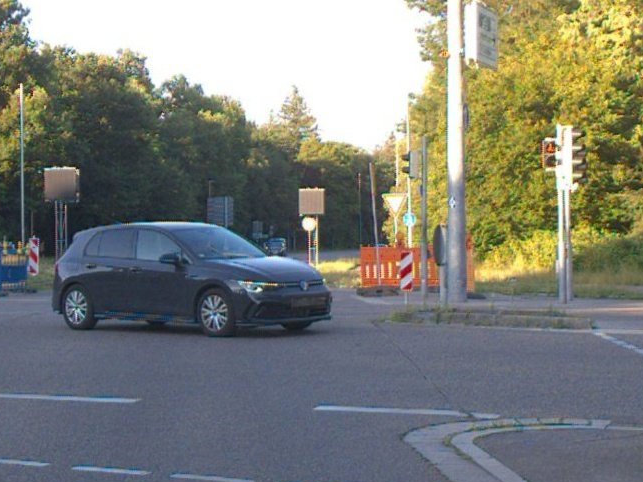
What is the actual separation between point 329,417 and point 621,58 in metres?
52.8

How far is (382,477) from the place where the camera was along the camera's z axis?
9666mm

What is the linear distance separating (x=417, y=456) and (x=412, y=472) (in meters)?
0.60

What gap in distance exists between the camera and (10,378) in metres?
15.6

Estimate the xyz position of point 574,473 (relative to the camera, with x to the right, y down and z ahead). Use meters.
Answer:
(1.55, 1.36, 10.07)

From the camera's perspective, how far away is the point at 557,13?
75.6 m

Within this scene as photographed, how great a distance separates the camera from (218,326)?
20.9m

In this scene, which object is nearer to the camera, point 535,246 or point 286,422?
point 286,422

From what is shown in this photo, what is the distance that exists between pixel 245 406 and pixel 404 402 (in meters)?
1.34

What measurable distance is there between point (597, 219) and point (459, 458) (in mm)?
52803

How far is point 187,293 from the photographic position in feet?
69.1

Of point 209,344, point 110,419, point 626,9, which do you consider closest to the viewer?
point 110,419

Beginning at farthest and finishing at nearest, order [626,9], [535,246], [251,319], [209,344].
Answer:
[626,9] → [535,246] → [251,319] → [209,344]

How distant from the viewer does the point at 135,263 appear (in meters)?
21.6

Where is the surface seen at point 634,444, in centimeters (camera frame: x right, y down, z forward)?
(210, 130, 1105)

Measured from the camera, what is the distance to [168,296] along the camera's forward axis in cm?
2144

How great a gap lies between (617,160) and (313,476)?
2185 inches

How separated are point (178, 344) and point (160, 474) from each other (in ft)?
31.7

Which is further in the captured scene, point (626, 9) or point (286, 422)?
point (626, 9)

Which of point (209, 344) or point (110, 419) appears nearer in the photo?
point (110, 419)

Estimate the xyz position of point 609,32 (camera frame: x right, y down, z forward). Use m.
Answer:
(11.93, -8.24, 67.86)

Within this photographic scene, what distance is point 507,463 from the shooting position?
1042cm

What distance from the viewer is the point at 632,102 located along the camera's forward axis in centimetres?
6419
